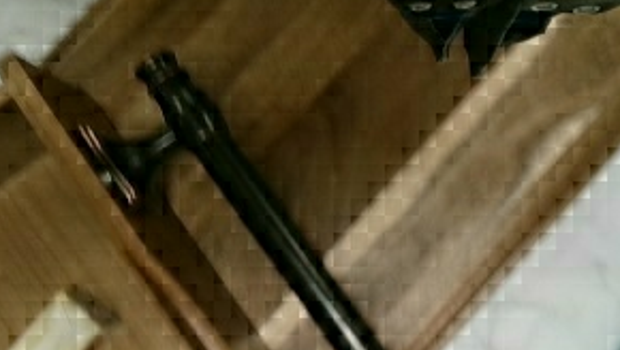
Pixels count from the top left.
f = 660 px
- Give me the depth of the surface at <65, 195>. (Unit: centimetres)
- Approximately 40.7 centimetres.
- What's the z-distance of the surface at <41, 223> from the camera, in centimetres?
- Approximately 40.6 centimetres.
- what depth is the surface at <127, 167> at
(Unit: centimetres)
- Approximately 33.8 centimetres.
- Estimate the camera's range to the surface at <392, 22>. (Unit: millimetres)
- Approximately 419 millimetres.
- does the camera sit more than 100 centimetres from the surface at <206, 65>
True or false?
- False.
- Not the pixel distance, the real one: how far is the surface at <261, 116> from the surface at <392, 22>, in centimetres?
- Approximately 10.2 centimetres.
